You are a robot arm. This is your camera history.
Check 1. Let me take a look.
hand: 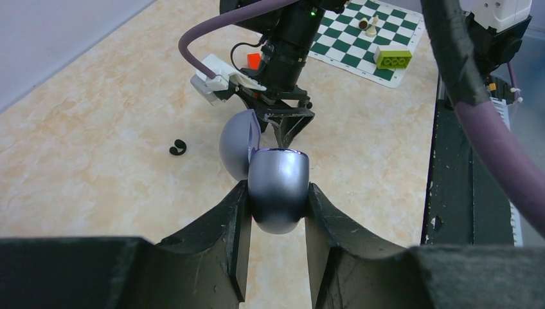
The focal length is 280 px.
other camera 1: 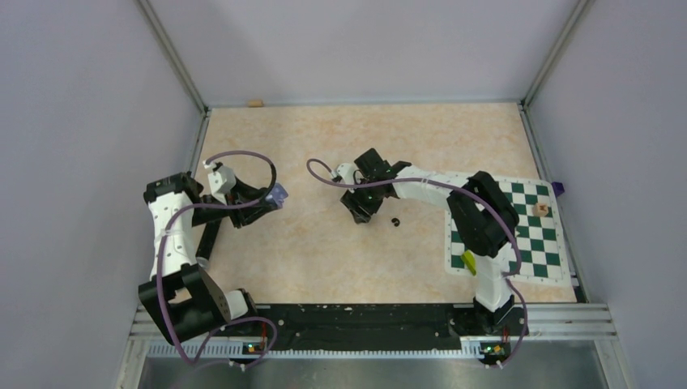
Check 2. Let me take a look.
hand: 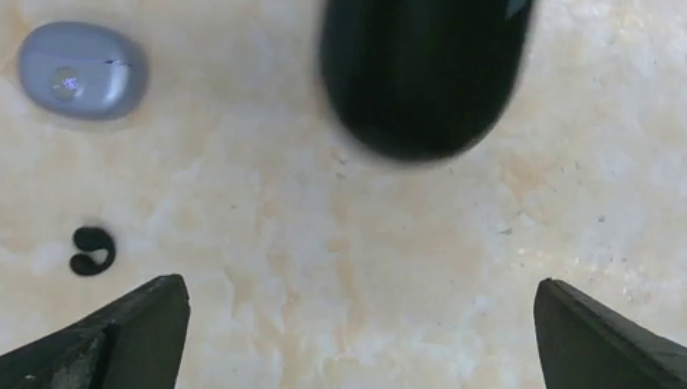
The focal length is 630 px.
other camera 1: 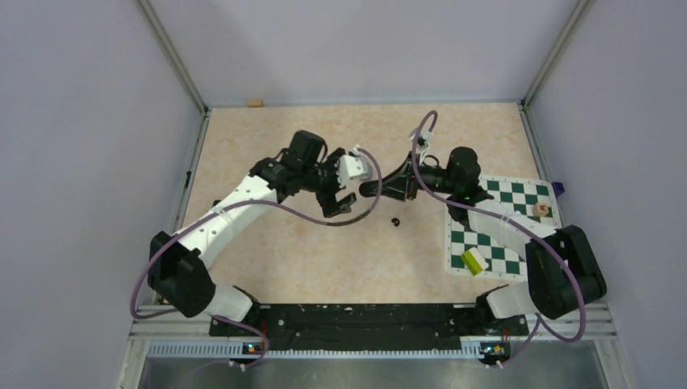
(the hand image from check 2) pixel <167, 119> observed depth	0.332 m
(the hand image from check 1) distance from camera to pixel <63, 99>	0.498 m
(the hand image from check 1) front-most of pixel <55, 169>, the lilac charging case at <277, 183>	The lilac charging case at <277, 183>
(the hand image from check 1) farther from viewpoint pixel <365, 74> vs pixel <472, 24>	Pixel <365, 74>
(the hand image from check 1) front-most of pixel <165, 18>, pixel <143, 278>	Pixel <143, 278>
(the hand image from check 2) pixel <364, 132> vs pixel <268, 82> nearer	Pixel <364, 132>
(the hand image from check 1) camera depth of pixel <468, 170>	0.450 m
